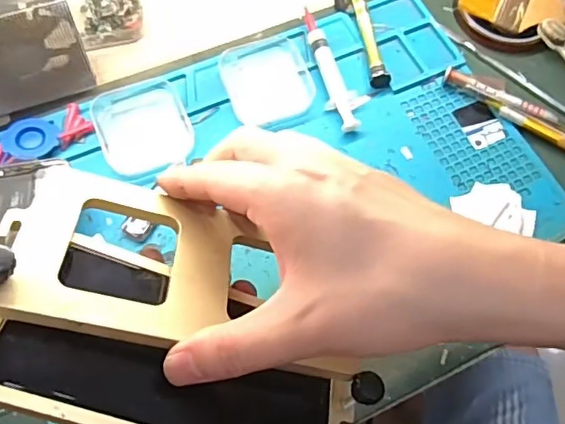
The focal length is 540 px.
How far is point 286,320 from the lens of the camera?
0.197 m

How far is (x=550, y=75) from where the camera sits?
0.447 metres

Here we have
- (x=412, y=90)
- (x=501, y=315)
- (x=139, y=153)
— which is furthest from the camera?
(x=412, y=90)

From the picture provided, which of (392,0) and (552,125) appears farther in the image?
(392,0)

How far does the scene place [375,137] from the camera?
41.3cm

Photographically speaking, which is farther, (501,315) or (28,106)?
(28,106)

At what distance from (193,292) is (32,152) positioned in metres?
0.210

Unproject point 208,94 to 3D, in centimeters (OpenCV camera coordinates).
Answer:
(-5.6, -9.0, 42.5)

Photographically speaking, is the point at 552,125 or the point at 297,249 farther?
the point at 552,125

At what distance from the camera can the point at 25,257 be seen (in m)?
0.221

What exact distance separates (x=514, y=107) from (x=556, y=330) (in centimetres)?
27.4

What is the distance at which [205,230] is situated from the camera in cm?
26.2

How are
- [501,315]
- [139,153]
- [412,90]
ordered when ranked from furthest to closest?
[412,90] → [139,153] → [501,315]

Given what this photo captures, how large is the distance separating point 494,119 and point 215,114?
0.216 metres

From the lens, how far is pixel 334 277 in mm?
193

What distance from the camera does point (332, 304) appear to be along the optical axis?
0.627 ft

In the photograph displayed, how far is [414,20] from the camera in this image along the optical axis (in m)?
0.459

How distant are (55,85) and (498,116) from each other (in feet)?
1.097

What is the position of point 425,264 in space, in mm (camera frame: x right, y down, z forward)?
(49, 18, 186)

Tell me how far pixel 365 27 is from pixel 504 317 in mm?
319

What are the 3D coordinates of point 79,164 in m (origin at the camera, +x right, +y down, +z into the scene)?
(-0.137, -0.032, 0.373)

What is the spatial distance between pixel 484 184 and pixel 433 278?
23.6 centimetres

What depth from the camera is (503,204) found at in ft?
1.247
